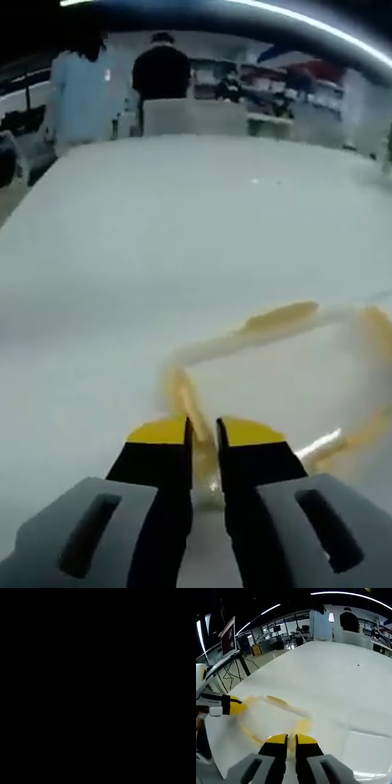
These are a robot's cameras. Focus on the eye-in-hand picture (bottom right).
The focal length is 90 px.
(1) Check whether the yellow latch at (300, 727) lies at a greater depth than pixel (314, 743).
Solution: Yep.
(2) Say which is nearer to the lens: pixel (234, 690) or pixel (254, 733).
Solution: pixel (254, 733)
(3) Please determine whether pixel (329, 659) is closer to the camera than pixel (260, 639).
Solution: Yep.
